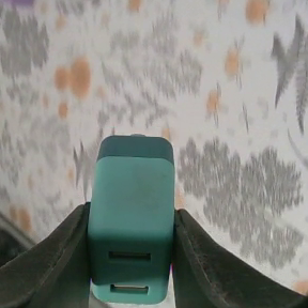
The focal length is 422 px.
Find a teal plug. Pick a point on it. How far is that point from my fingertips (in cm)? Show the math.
Where the fingertips would meet: at (131, 214), depth ≈ 14.9 cm
Teal plug: at (133, 185), depth ≈ 13.4 cm
Forward = object depth - fingertip depth = 13.4 - 14.9 = -1.5 cm
Right of the fingertips ≈ 0.1 cm
Down from the fingertips ≈ -1.1 cm
Straight-line distance = √(forward² + right² + down²) = √((-1.5)² + 0.1² + (-1.1)²) = 1.9 cm
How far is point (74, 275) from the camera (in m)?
0.088
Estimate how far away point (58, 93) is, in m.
0.530
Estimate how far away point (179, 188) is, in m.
0.386
